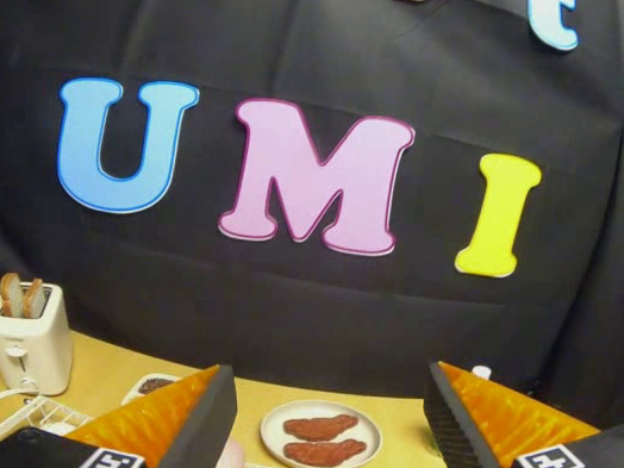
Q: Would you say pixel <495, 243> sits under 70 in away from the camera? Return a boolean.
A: true
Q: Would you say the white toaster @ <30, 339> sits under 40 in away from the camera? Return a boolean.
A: true
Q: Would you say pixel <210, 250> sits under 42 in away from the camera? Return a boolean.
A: true
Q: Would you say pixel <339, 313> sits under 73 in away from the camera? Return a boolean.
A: true
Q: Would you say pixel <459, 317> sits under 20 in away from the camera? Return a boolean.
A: false
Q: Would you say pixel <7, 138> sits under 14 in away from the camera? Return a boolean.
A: false
